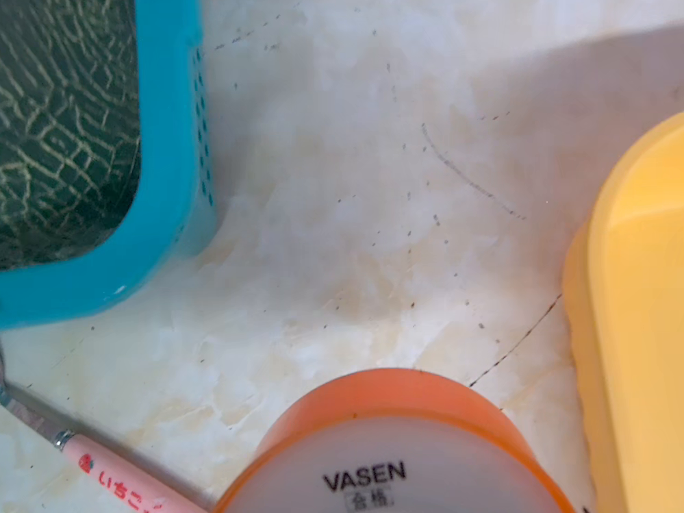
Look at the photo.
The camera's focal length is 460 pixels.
[request] Find the depth of the surface at (591,288).
[reply] 0.130m.
[request] Tell me the distance between the camera and the spoon seen at (119,488).
[reply] 0.195m.
[request] Is the surface at (136,237) or is the surface at (504,398) the farther one from the camera?
[reply] The surface at (504,398).
[request] Given the surface at (87,221) and the surface at (300,335), return the one closer to the camera.
[reply] The surface at (87,221).
[request] Distance between the spoon seen at (119,488) and the surface at (344,338) please
[reply] 0.110m.
[request] Report the depth value at the surface at (344,338).
[reply] 0.202m.
[request] Work out how far the surface at (136,237) is from the surface at (300,335).
[reply] 0.105m.
[request] How far from the camera would you say the surface at (253,307) is?
[reply] 0.211m.
